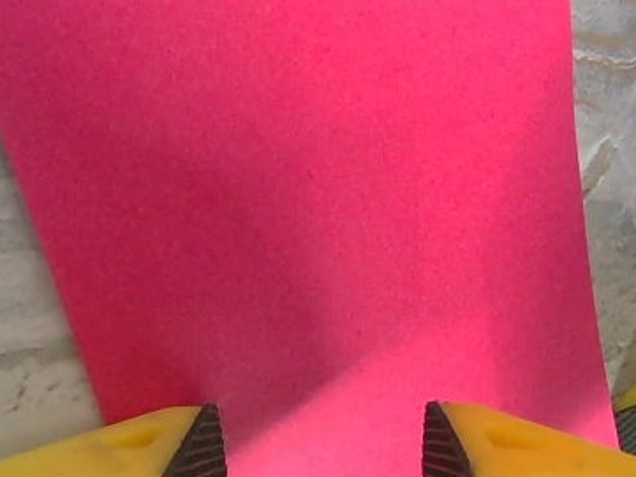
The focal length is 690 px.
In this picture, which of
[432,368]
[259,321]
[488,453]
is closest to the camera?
[488,453]

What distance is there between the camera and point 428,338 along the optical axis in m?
0.117

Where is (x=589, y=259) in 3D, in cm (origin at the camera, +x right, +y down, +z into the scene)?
(5.4, 0.4, 13.9)

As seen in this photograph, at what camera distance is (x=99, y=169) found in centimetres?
7.9

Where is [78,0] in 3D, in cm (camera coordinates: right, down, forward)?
(-2.6, -2.6, 7.3)

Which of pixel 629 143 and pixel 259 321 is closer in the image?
pixel 259 321

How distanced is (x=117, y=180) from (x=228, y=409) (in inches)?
1.44

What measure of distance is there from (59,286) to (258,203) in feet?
0.088

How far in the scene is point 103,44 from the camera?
0.075 metres

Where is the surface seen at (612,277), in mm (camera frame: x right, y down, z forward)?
(61, 8, 145)

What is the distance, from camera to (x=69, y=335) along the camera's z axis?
0.270 ft

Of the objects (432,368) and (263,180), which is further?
(432,368)

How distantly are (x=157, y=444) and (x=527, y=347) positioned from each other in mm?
80

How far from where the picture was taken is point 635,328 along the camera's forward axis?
0.155 m

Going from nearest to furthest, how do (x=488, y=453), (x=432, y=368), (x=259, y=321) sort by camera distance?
(x=488, y=453), (x=259, y=321), (x=432, y=368)

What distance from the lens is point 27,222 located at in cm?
7.6

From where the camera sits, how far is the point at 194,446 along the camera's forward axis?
0.266ft

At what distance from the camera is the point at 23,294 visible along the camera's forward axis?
3.07 inches

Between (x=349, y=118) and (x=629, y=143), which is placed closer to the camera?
(x=349, y=118)

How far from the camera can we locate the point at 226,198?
89mm

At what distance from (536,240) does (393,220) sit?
0.036 m

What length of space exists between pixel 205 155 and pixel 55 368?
0.101 feet
